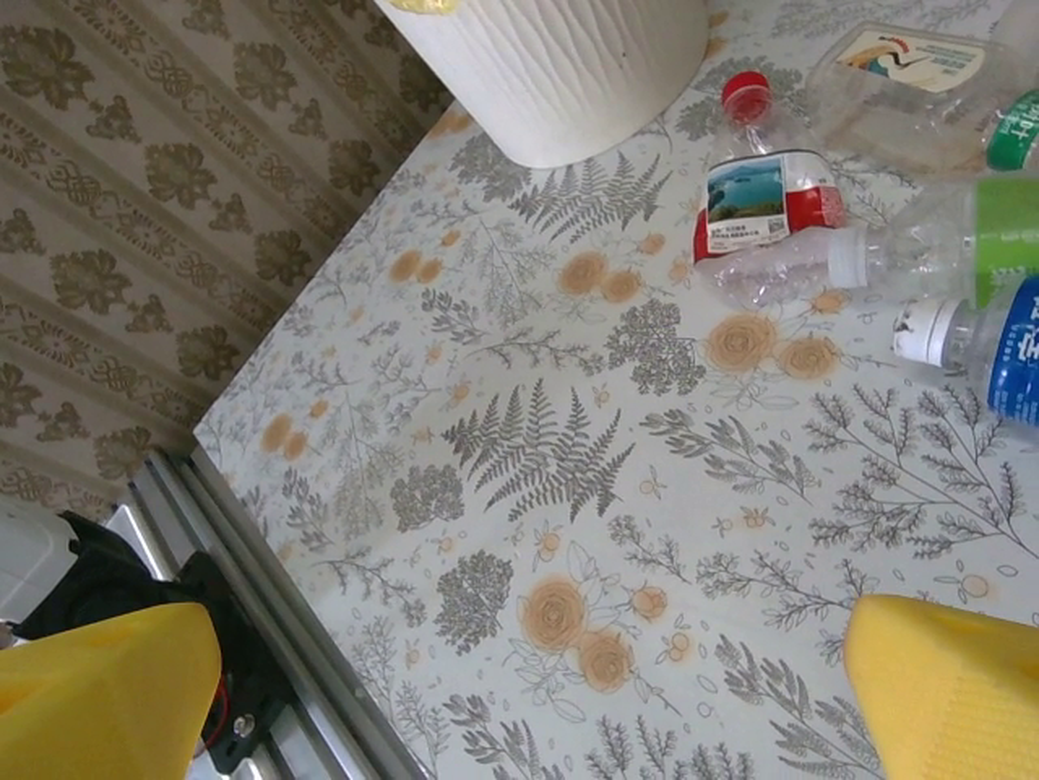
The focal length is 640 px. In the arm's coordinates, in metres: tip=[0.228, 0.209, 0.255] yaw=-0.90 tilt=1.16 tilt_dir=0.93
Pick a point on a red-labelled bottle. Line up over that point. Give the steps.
Red-labelled bottle: at (765, 192)
Where the gripper would land: (828, 774)
Offset right in the image ≈ 0.056 m (measured parallel to the ground, though from here the point appears left of the landing spot)
Offset up in the image ≈ 0.295 m
Image right, in the arm's axes = (cos(yaw), sin(yaw)) = (cos(-0.90), sin(-0.90)) = (0.622, -0.783)
Image up, in the arm's axes = (-sin(yaw), cos(yaw)) = (0.783, 0.622)
Move = offset right · image right + offset up · image up = 0.056 · (0.622, -0.783) + 0.295 · (0.783, 0.622) = (0.266, 0.140) m
Goal = tip + move = (0.228, 0.209) + (0.266, 0.140) = (0.494, 0.349) m
Length of the move = √(0.266² + 0.140²) = 0.301 m
Already lined up (within 0.02 m)? 0.301 ≥ 0.02, so no
